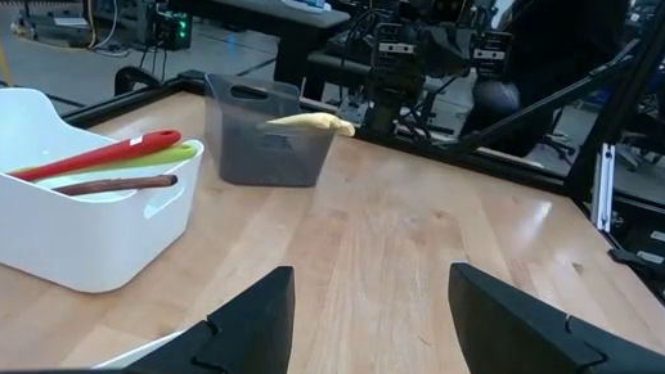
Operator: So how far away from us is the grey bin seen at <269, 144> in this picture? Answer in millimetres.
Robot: approximately 463 mm
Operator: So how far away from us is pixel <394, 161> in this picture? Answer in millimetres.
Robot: approximately 673 mm
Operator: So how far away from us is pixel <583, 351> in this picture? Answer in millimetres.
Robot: approximately 60 mm
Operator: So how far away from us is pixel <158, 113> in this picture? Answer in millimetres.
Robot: approximately 620 mm
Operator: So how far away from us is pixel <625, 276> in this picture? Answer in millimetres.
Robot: approximately 498 mm
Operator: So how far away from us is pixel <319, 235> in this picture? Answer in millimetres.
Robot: approximately 422 mm
